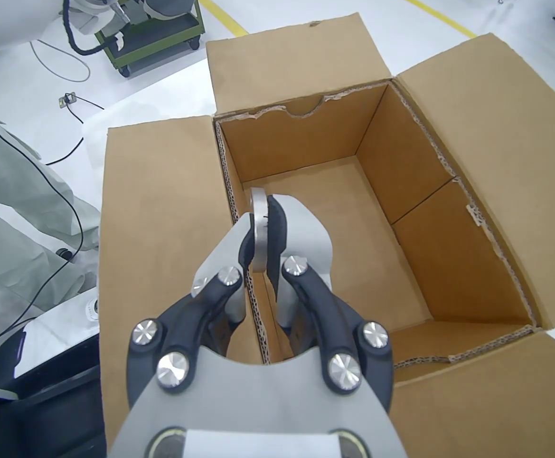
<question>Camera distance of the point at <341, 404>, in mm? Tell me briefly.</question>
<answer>In this image, the depth of the point at <341, 404> is roughly 56 millimetres.</answer>
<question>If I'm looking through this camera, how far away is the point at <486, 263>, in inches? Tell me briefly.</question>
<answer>The camera sees the point at <486, 263> at a depth of 9 inches.</answer>
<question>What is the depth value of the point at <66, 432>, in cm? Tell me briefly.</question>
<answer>The distance from the camera to the point at <66, 432> is 47 centimetres.</answer>
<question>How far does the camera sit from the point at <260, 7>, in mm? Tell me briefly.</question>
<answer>The camera sees the point at <260, 7> at a depth of 1762 millimetres.</answer>
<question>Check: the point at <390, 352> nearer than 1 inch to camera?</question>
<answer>no</answer>
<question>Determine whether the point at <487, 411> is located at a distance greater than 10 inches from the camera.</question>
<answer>no</answer>
